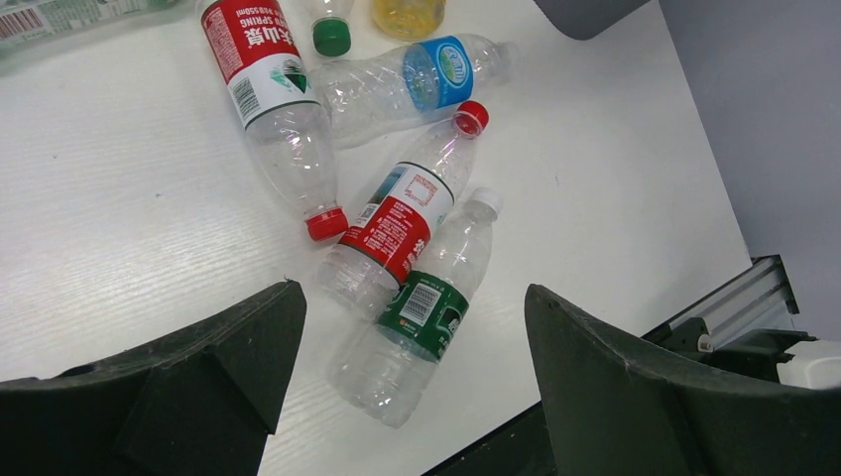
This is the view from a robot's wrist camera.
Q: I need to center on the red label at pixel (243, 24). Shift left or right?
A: Left.
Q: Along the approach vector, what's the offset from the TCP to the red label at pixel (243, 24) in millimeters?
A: 241 mm.
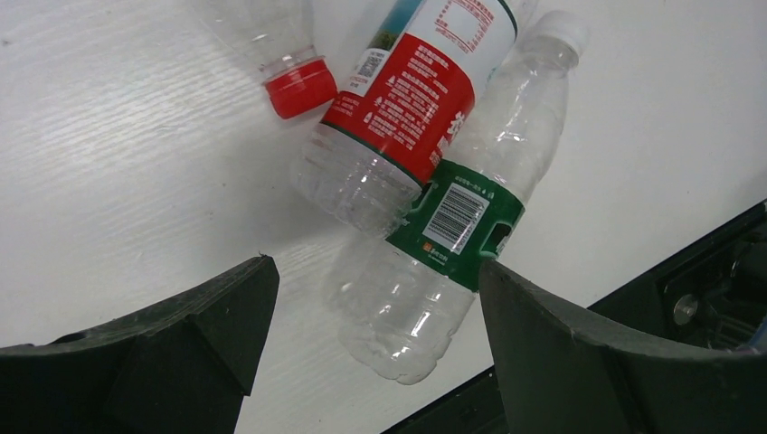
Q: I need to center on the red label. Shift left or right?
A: Right.
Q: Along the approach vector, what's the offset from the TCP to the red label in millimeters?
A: 66 mm.
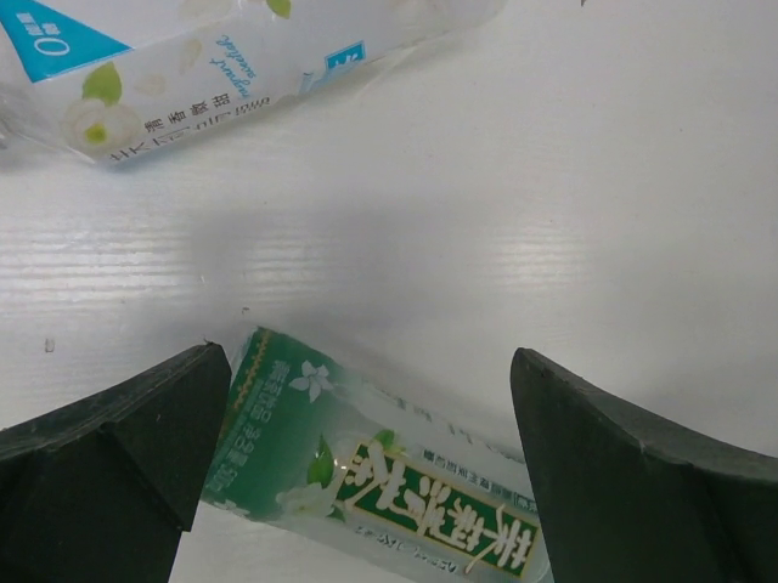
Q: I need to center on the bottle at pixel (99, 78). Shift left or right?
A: Left.
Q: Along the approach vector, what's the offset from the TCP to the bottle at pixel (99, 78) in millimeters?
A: 63 mm.
